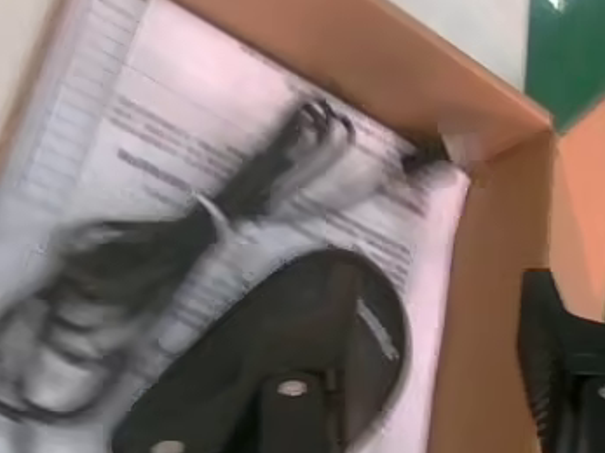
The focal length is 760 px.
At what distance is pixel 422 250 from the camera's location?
28.7 cm

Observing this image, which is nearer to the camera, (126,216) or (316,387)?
(316,387)

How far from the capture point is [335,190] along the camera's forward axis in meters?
0.277

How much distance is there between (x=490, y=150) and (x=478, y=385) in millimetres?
94

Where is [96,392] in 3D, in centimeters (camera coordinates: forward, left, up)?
(22.0, 5.7, -4.7)

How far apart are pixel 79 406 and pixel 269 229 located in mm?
83

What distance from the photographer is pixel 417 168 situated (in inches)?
11.65

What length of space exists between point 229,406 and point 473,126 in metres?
0.198

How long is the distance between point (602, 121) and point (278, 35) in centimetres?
14.9

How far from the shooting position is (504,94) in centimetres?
26.9

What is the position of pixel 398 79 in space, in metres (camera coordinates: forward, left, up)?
(0.273, -0.035, 0.052)

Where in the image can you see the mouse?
[311,342]

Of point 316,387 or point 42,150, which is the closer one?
point 316,387

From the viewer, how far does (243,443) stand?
112 mm

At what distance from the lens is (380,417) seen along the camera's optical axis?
25.6 centimetres

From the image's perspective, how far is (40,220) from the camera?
0.228 meters

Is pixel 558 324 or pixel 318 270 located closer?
pixel 558 324

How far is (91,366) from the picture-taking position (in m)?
0.222
